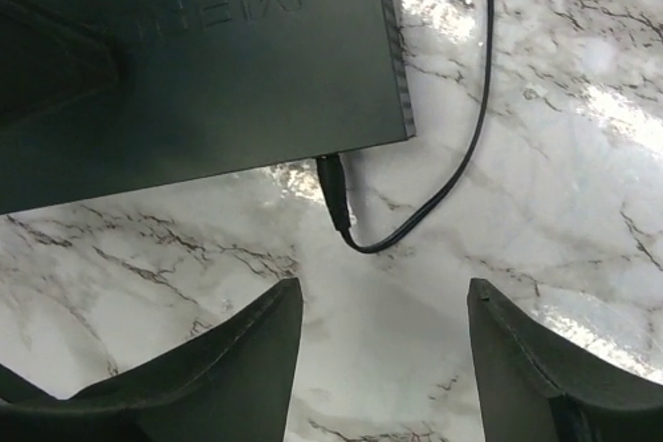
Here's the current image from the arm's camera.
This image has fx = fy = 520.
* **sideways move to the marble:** 8.6 centimetres to the right.
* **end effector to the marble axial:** 3.7 centimetres.
